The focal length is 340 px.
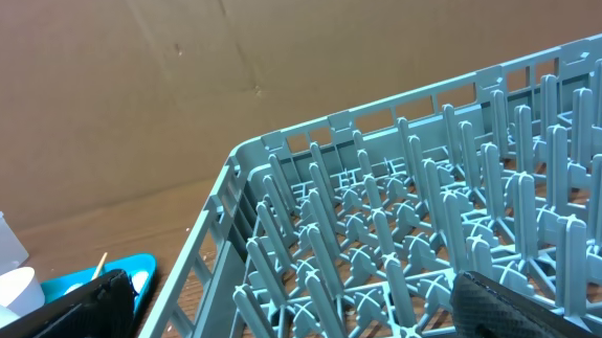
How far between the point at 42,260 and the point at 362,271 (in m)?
0.599

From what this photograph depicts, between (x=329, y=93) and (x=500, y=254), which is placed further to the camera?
(x=329, y=93)

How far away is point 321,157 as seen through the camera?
1.455 feet

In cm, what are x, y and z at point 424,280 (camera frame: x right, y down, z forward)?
(9.4, 8.5, 26.0)

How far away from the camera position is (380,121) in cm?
59.4

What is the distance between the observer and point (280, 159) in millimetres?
465

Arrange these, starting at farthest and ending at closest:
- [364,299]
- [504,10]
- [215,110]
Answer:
[215,110] → [504,10] → [364,299]

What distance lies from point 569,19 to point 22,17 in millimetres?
869

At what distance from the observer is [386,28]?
1.719 feet

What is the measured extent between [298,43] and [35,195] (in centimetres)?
67.2

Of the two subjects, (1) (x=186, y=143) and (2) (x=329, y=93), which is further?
(1) (x=186, y=143)

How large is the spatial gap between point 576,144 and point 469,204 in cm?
10.6

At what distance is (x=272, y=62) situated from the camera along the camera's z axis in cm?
56.1

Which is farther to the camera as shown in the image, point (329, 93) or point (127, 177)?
point (127, 177)

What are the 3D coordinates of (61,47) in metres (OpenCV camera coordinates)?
(-0.420, -0.213, 0.576)

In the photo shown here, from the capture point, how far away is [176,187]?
2.259ft

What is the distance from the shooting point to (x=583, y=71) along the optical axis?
37.4 centimetres

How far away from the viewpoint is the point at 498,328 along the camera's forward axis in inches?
3.04

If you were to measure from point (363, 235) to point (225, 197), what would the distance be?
0.512ft

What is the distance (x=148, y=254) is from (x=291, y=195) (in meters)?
0.210

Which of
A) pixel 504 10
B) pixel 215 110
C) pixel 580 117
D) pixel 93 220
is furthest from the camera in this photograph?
pixel 93 220

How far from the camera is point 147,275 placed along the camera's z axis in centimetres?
43.0

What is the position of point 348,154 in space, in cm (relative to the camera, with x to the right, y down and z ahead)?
(6.3, -2.0, 45.6)
